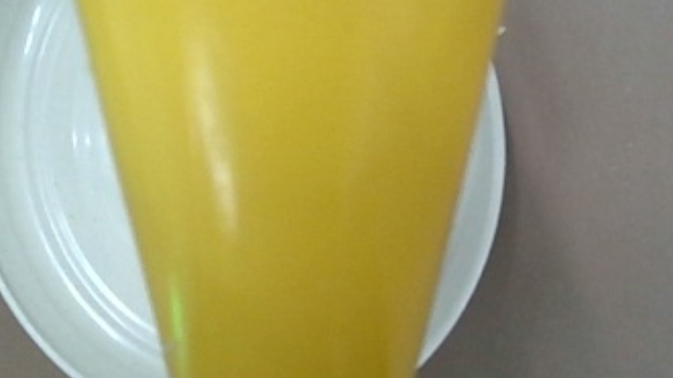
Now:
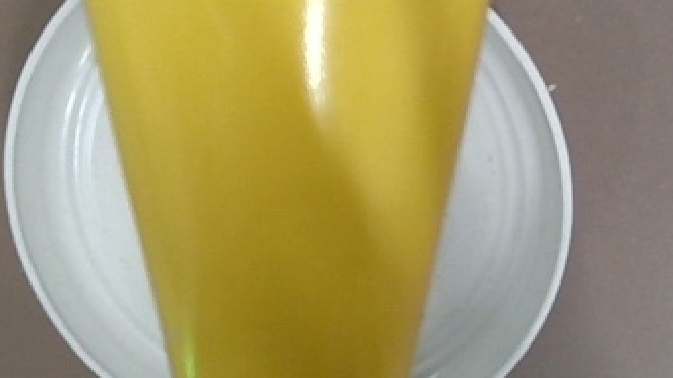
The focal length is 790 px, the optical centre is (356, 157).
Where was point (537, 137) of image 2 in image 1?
hidden
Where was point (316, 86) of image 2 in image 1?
moved
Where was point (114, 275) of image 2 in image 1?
[58, 228]
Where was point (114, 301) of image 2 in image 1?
[54, 256]
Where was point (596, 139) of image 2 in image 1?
[553, 89]
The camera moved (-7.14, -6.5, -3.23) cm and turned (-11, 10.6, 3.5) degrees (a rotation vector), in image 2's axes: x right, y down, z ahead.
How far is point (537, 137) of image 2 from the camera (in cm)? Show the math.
Same point in image 1: hidden, so can't triangulate
Depth ≈ 26.0 cm
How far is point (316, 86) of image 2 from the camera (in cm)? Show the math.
Same point in image 1: it moved, so can't triangulate
Depth ≈ 10.0 cm
